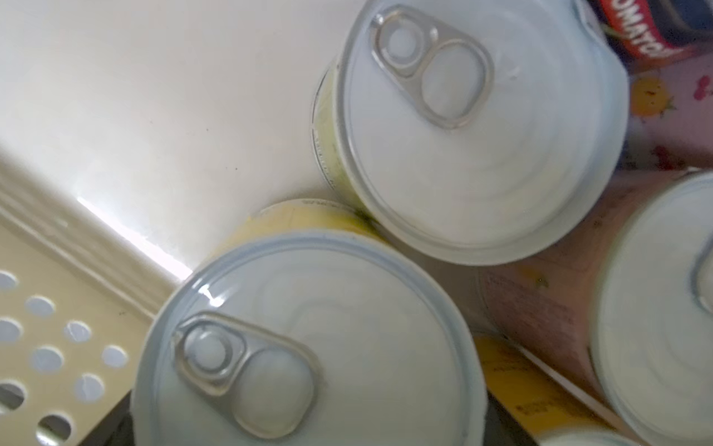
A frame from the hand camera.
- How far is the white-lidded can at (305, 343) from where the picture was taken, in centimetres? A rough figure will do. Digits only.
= 8
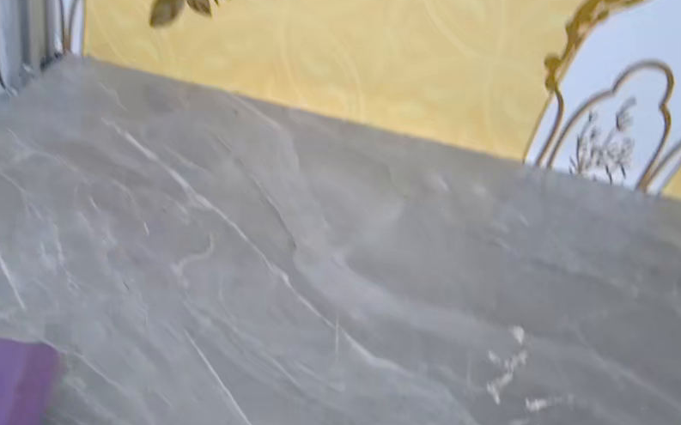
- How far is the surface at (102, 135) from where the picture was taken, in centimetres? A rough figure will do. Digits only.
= 40
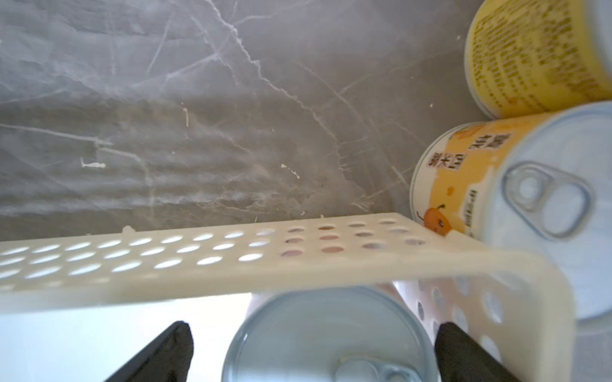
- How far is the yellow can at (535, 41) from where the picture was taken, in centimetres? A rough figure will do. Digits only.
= 9
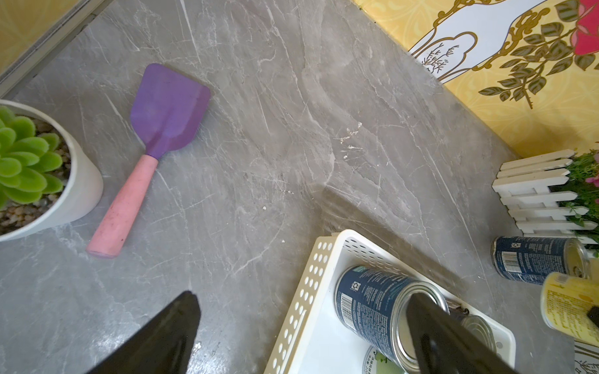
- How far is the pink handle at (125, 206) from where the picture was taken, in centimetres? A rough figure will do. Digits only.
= 22
